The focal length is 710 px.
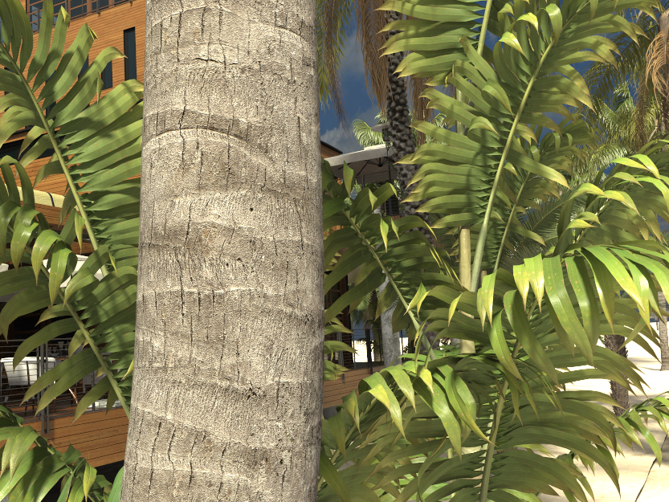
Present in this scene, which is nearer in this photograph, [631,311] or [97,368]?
[631,311]

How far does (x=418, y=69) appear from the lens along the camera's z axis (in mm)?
3395

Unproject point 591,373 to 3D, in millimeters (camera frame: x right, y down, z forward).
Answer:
(964, 458, 2685)

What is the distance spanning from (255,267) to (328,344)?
12.0ft

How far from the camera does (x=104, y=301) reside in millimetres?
2726

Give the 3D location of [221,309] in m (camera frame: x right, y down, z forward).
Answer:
(-0.21, 0.11, 1.35)

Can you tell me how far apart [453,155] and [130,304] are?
156 centimetres

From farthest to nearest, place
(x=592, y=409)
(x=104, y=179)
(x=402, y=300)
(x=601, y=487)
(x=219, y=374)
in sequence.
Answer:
(x=601, y=487) → (x=402, y=300) → (x=104, y=179) → (x=592, y=409) → (x=219, y=374)

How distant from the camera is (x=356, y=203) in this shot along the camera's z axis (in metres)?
3.04

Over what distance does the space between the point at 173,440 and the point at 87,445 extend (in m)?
8.70

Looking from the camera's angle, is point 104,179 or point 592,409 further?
point 104,179

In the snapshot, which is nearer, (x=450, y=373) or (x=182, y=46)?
(x=182, y=46)

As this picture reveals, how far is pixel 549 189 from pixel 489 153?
275 cm

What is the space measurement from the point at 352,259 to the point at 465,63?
1025 millimetres

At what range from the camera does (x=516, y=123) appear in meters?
3.28

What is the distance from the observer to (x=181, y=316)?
1357mm

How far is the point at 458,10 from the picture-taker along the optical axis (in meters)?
3.36

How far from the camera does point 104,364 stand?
2780 millimetres

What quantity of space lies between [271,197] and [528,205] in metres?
4.85

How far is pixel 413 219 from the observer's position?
289 cm

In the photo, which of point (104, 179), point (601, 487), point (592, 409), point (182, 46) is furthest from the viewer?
point (601, 487)

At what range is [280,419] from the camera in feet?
4.48

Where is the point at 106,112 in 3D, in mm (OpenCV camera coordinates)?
(-908, -553, 2823)
